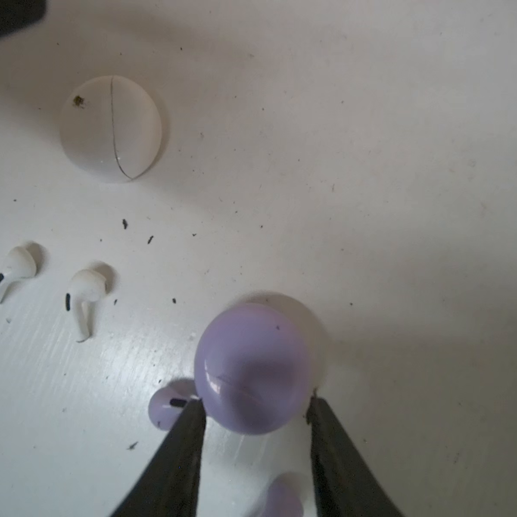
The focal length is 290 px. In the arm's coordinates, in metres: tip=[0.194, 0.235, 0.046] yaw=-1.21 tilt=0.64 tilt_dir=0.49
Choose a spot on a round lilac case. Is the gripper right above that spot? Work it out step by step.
Round lilac case: at (252, 370)
Going straight down, the gripper lands at: (258, 395)
Error right in the image: about -0.002 m
Error up in the image: about 0.009 m
Image right, in the arm's axes = (cos(yaw), sin(yaw)) = (cos(-1.21), sin(-1.21)) = (0.353, -0.936)
Image up, in the arm's axes = (-sin(yaw), cos(yaw)) = (0.936, 0.353)
Move = error right * image right + error up * image up = -0.002 * (0.353, -0.936) + 0.009 * (0.936, 0.353) = (0.008, 0.005) m
Target = tip + move = (0.194, 0.235) + (0.008, 0.005) = (0.202, 0.240) m
Distance to move = sqrt(0.008^2 + 0.005^2) = 0.009 m
Lined up (within 0.02 m)? 0.009 < 0.02, so yes
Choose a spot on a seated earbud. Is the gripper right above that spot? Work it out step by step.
Seated earbud: at (20, 264)
Going straight down, the gripper lands at: (258, 395)
Error right in the image: about -0.117 m
Error up in the image: about 0.053 m
Image right, in the arm's axes = (cos(yaw), sin(yaw)) = (cos(-1.21), sin(-1.21)) = (0.353, -0.936)
Image up, in the arm's axes = (-sin(yaw), cos(yaw)) = (0.936, 0.353)
Move = error right * image right + error up * image up = -0.117 * (0.353, -0.936) + 0.053 * (0.936, 0.353) = (0.008, 0.128) m
Target = tip + move = (0.194, 0.235) + (0.008, 0.128) = (0.202, 0.363) m
Distance to move = sqrt(0.008^2 + 0.128^2) = 0.128 m
Lined up (within 0.02 m)? 0.128 >= 0.02, so no
